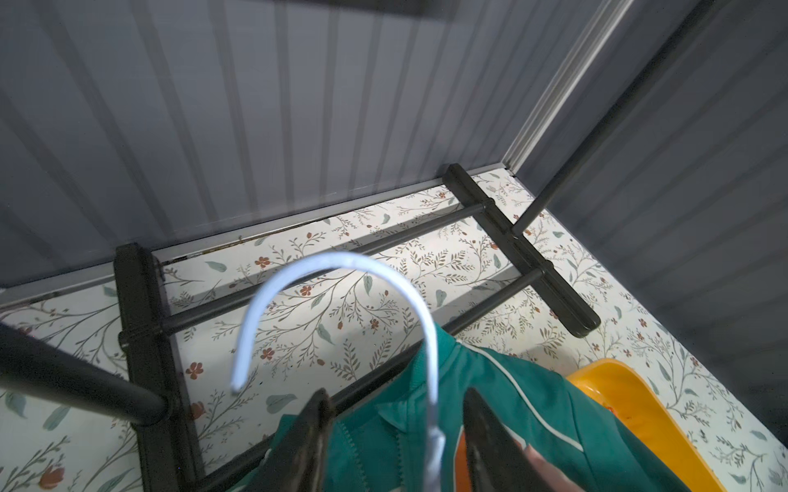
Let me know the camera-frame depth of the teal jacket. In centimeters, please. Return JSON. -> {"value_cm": 22.9}
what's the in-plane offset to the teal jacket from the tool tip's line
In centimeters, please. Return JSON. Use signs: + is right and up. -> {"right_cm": 13.4, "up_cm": -13.6}
